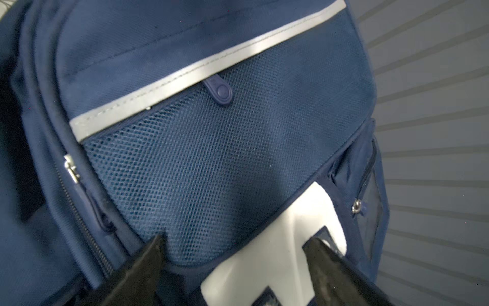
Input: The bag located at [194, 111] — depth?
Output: 4.0 inches
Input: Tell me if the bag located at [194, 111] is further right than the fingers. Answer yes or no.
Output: no
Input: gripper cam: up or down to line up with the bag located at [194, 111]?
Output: up
